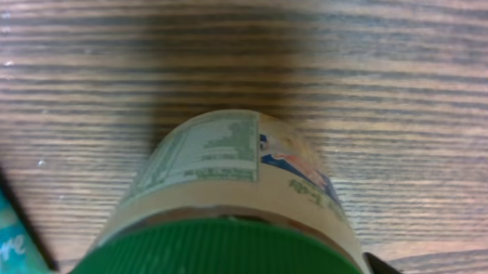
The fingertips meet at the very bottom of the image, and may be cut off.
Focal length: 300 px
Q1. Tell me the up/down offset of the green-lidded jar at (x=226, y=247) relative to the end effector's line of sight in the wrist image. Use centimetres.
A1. Looks like 3.4 cm up.

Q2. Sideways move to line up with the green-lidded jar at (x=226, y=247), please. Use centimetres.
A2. My estimate is 0.3 cm to the left.

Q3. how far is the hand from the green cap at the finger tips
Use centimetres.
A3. 4.8 cm in a straight line.

